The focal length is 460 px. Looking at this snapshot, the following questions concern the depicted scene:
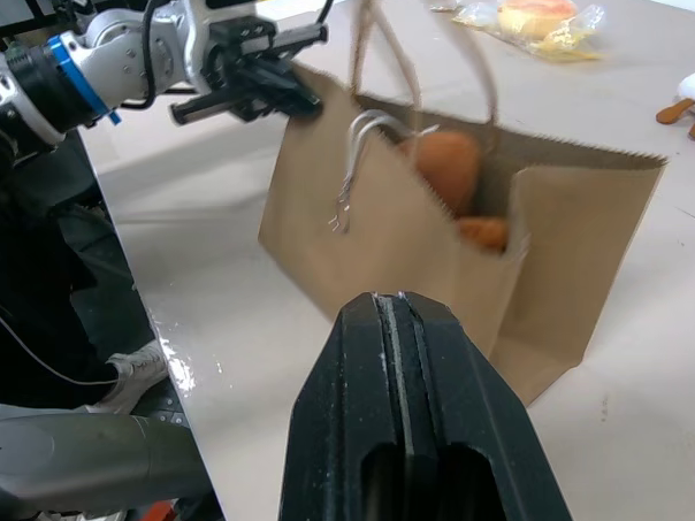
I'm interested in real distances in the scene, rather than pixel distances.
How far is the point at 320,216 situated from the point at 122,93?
0.574 ft

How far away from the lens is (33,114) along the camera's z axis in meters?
0.301

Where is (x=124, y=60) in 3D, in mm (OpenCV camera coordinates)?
(-152, -137, 305)

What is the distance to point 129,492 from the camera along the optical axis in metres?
0.438

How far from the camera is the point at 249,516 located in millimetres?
220

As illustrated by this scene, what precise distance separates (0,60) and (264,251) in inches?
8.57

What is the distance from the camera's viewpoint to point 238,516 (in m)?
0.220

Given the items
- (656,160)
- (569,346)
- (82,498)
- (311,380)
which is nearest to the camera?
(311,380)

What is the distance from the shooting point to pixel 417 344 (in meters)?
0.071

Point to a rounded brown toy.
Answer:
(450, 166)

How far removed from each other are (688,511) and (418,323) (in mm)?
220

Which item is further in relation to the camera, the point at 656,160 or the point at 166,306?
the point at 166,306

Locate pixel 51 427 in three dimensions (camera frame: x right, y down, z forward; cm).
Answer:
(-26.5, 14.9, 40.0)

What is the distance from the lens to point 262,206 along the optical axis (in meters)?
0.387

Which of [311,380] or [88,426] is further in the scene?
[88,426]

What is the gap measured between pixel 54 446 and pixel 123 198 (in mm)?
226

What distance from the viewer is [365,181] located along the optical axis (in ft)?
0.758

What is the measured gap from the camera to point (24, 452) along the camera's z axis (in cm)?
37.4
